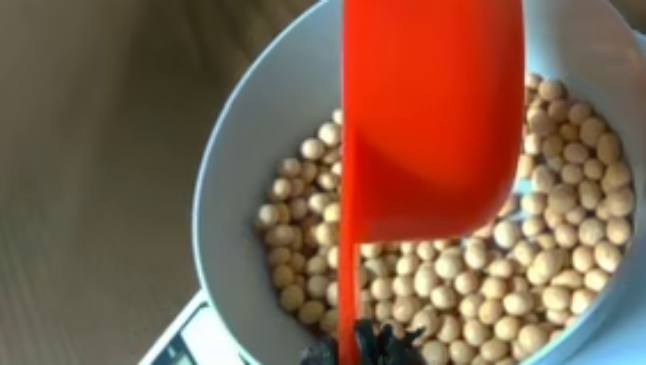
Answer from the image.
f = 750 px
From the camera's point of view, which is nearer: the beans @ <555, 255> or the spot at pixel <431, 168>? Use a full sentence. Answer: Between the beans @ <555, 255> and the spot at pixel <431, 168>, the one that comes first in depth is the spot at pixel <431, 168>.
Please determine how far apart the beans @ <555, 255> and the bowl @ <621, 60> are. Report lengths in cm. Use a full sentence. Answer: In the real scene, the beans @ <555, 255> and the bowl @ <621, 60> are separated by 5.0 centimetres, point to point.
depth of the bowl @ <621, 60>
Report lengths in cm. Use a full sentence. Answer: The photo places the bowl @ <621, 60> at a depth of 16.6 centimetres.
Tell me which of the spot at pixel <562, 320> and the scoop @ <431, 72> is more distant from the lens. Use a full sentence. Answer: From the camera's viewpoint, the farther of the spot at pixel <562, 320> and the scoop @ <431, 72> is the spot at pixel <562, 320>.
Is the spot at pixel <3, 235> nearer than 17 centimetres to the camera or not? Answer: No.
